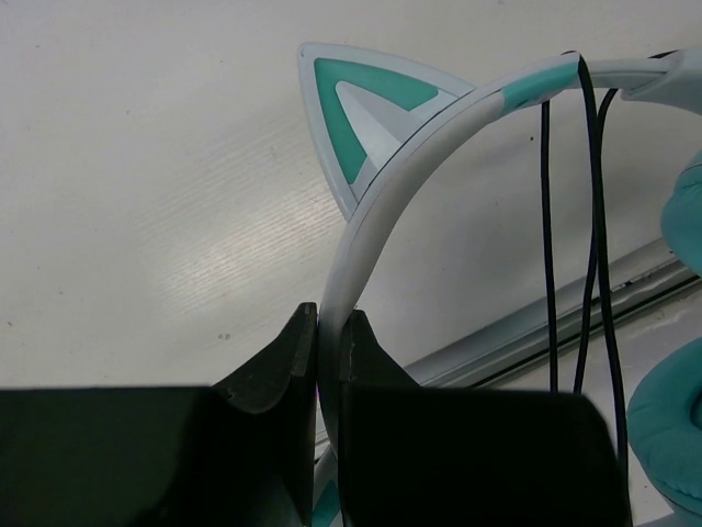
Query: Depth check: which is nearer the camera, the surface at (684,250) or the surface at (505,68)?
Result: The surface at (684,250).
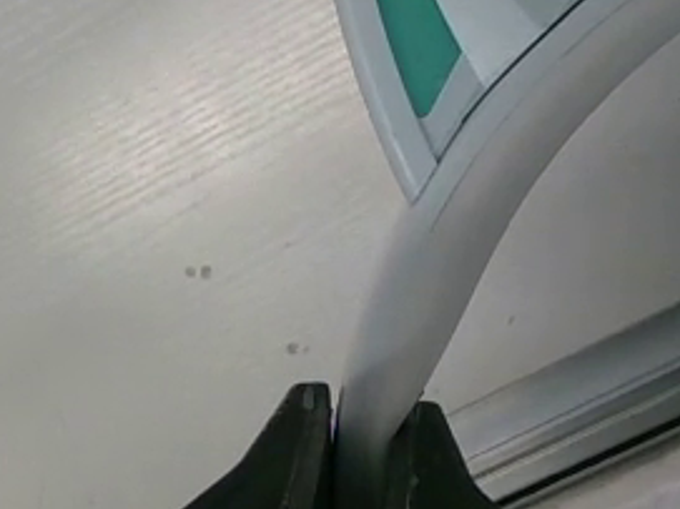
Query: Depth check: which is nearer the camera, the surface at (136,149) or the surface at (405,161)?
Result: The surface at (405,161).
